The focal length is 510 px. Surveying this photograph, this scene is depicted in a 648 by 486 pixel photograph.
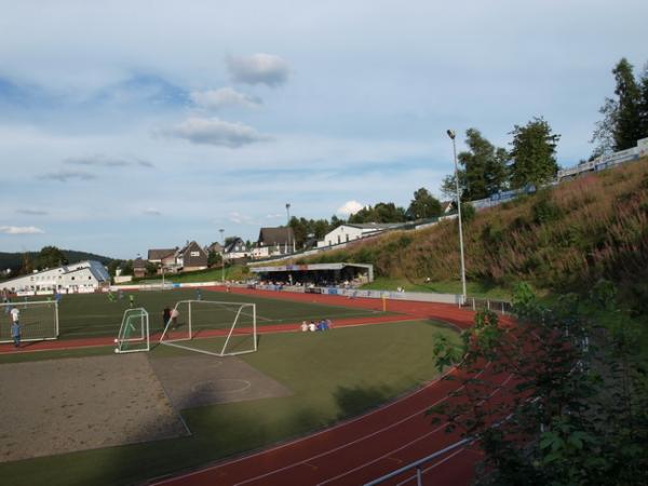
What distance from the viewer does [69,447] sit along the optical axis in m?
12.4

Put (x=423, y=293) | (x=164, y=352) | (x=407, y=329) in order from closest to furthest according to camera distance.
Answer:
(x=164, y=352) < (x=407, y=329) < (x=423, y=293)

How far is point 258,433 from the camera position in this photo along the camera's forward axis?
13.3 meters

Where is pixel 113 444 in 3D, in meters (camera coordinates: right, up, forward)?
(-5.18, -4.97, 12.54)

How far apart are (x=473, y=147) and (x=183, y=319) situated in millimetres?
56556

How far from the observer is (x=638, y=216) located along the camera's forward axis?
3291 centimetres

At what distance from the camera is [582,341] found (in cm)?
496

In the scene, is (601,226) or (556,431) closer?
(556,431)

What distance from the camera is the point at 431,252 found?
5859 cm

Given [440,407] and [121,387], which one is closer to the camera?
[440,407]

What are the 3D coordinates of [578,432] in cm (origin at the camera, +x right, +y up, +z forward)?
(178, -132, 355)

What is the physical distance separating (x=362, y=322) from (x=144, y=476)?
1019 inches

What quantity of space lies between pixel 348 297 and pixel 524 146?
104 ft

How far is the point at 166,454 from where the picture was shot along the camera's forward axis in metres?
11.9

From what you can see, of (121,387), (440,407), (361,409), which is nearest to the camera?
(440,407)

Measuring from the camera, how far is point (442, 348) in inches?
170

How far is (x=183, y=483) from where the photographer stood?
34.0ft

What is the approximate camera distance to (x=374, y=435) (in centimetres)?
1285

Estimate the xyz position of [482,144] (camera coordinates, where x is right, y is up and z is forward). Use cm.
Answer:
(2454, 1533, 7888)

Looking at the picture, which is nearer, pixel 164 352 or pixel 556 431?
pixel 556 431

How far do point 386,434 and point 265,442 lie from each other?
305cm

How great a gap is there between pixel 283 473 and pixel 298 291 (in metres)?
59.5

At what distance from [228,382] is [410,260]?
43.8 metres
